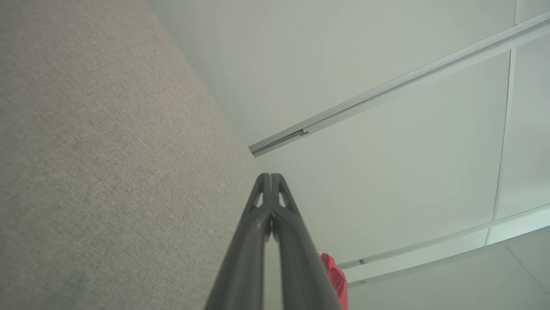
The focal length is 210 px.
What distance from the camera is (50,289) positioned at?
0.12 meters

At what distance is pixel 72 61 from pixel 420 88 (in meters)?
0.81

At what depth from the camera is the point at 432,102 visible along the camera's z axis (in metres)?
0.67

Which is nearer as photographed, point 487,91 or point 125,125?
point 125,125

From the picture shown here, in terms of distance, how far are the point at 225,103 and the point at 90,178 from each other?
0.63m

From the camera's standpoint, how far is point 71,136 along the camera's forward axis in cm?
16.3

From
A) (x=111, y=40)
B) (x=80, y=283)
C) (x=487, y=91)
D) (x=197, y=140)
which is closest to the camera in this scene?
(x=80, y=283)

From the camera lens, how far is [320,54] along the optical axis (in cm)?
63.7

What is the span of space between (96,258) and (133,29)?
12.33 inches

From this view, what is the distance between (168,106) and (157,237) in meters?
0.18

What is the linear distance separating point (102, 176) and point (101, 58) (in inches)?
5.45

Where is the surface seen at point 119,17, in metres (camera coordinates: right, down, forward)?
(-0.217, -0.205, 0.279)

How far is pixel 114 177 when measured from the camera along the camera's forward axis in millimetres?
183

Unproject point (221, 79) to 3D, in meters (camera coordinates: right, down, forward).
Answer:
(-0.181, -0.290, 0.710)

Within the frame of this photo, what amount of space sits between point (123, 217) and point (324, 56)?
659mm

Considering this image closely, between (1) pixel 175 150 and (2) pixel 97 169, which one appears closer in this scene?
(2) pixel 97 169

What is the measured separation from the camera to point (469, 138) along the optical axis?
0.74 m

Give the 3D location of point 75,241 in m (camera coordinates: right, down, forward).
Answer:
(-0.142, 0.054, 0.142)

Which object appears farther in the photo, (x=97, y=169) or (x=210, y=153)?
(x=210, y=153)

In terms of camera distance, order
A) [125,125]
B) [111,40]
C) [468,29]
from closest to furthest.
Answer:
[125,125] → [111,40] → [468,29]

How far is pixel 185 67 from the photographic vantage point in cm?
41.0

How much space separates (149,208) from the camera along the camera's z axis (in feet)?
0.67

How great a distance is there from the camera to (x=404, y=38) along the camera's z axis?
59.3 centimetres
